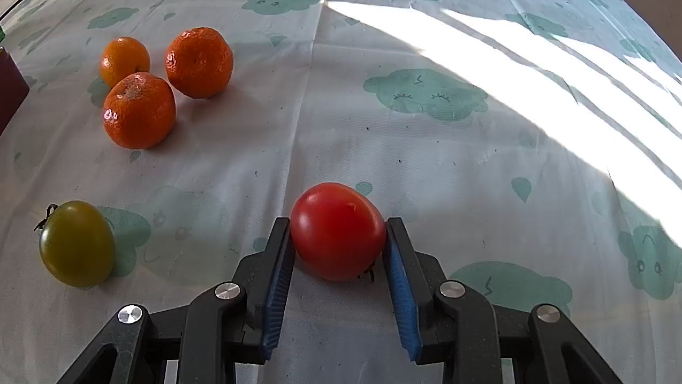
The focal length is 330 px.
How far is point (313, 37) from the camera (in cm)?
21.6
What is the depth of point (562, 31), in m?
0.241
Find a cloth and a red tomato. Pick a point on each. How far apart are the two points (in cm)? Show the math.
Cloth: at (526, 81), depth ≈ 19.0 cm
Red tomato: at (339, 231), depth ≈ 10.0 cm
Gap across the image ≈ 14.4 cm
Depth gap = 19.0 − 10.0 = 9.0 cm
Total distance = √(gap across the image² + depth gap²) = √(14.4² + 9.0²) = 17.0 cm
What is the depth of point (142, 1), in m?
0.283
